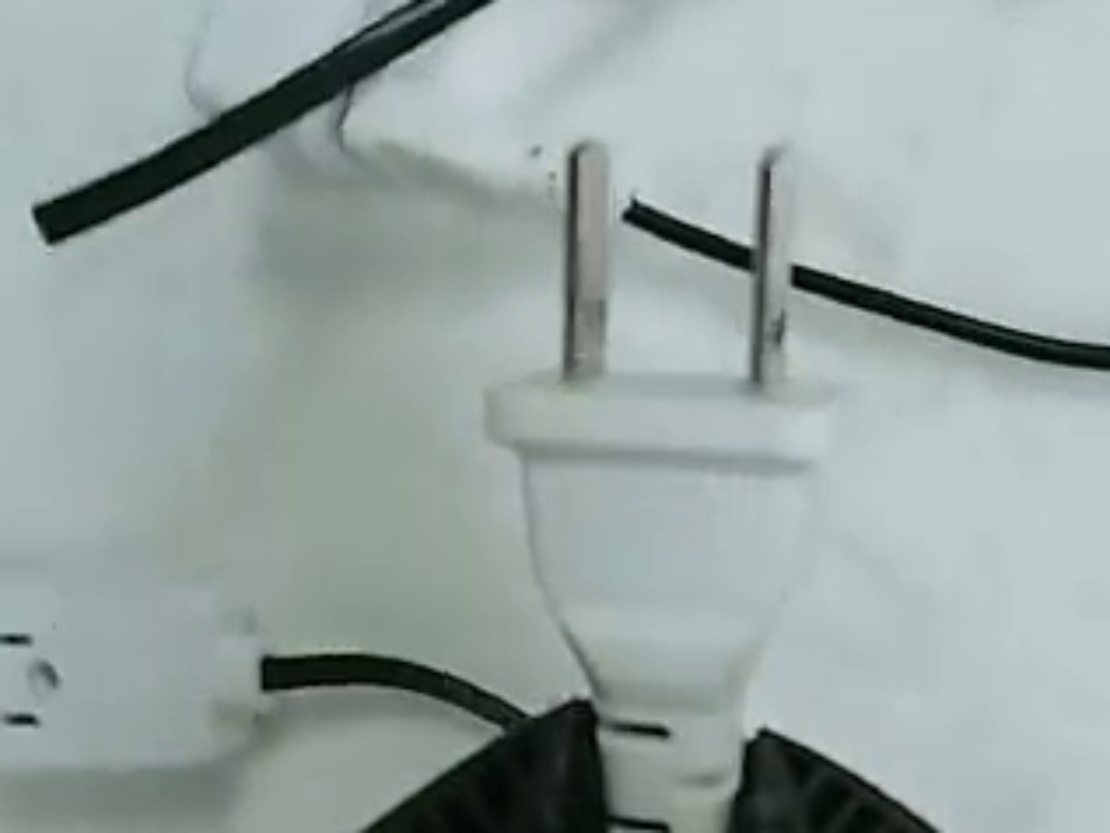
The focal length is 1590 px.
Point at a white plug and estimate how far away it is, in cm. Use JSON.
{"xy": [656, 488], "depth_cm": 11.9}
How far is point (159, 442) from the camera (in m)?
0.271
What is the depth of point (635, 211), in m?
0.228
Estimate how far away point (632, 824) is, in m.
0.130
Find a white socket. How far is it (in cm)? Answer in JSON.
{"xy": [82, 680], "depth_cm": 25.6}
